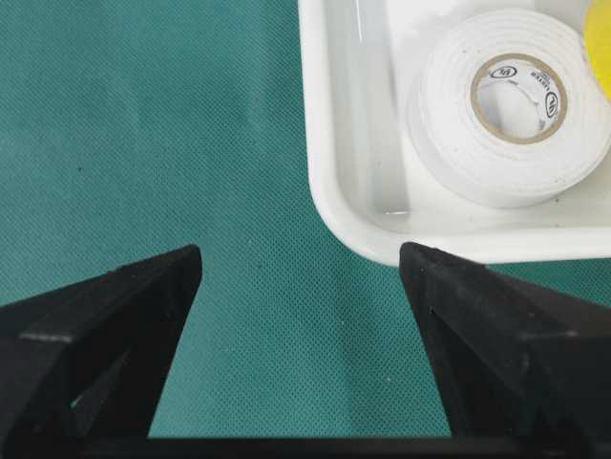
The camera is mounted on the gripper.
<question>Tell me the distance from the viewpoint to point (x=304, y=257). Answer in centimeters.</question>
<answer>24 cm</answer>
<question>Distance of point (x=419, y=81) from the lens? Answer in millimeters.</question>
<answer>244 mm</answer>
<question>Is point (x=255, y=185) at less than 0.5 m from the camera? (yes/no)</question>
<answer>yes</answer>
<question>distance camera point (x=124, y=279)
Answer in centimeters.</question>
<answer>12 cm</answer>
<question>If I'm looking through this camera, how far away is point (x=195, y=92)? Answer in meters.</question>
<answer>0.26 m</answer>
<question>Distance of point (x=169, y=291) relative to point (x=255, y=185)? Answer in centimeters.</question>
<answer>12 cm</answer>
